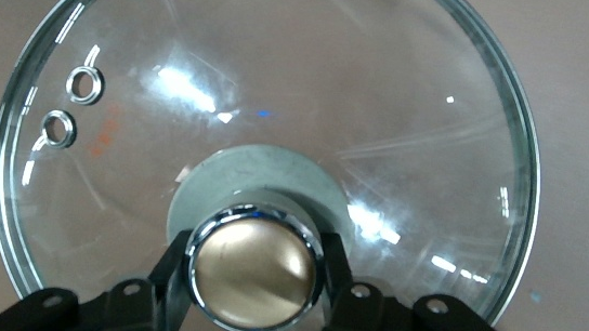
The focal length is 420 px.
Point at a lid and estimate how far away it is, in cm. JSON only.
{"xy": [292, 35], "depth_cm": 26.3}
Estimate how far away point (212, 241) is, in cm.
13.2
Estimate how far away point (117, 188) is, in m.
0.235
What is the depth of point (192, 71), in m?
0.231
